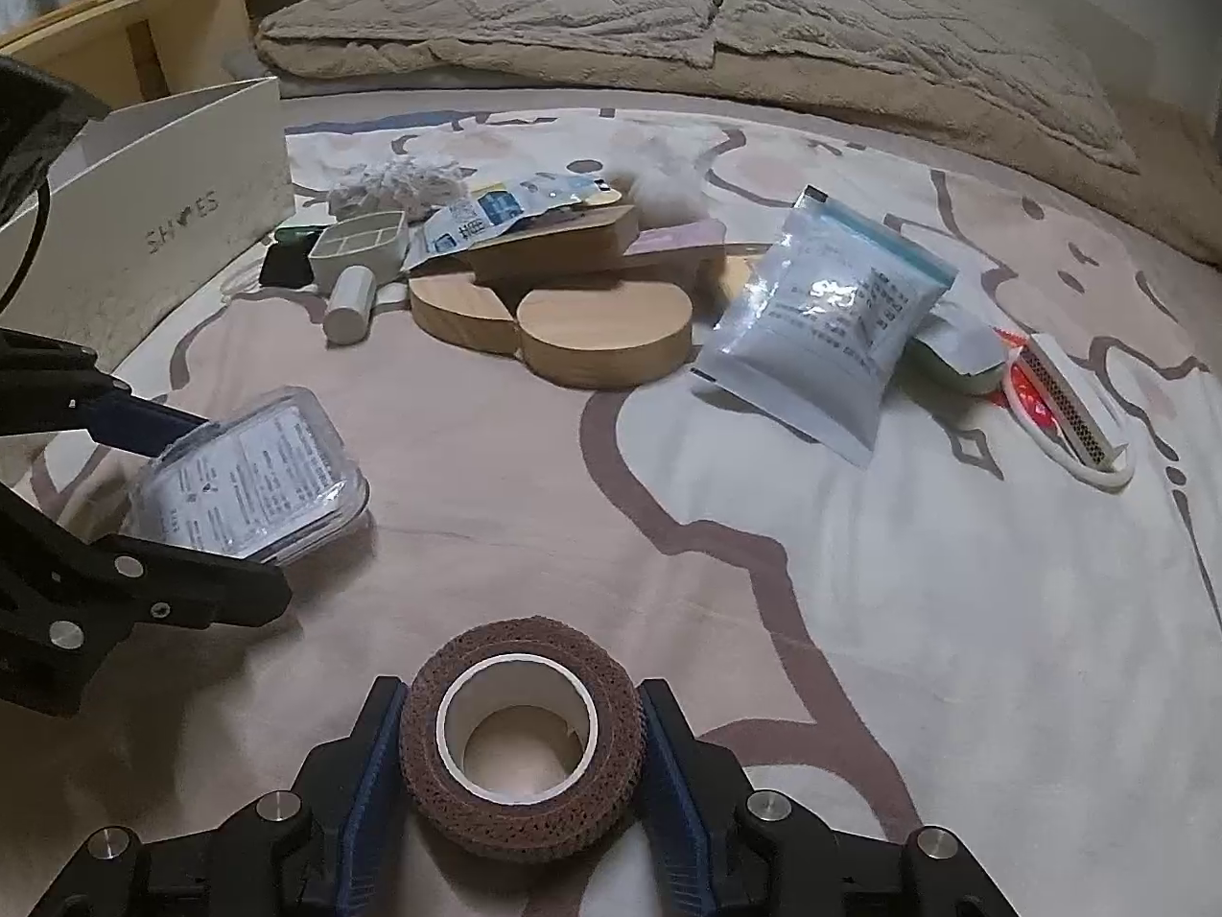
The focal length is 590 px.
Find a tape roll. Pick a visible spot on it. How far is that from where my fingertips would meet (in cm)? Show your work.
Where the fingertips would meet: pixel (528, 706), depth ~ 12.9 cm
Tape roll: pixel (505, 664), depth ~ 10.9 cm
Forward = object depth - fingertip depth = 10.9 - 12.9 = -2.0 cm
Right of the fingertips ~ -0.5 cm
Down from the fingertips ~ -1.4 cm
Total distance = sqrt(forward**2 + right**2 + down**2) = sqrt((-2.0)**2 + (-0.5)**2 + (-1.4)**2) = 2.5 cm
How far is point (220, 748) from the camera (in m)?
0.13
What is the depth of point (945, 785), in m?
0.11
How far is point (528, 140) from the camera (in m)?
0.37
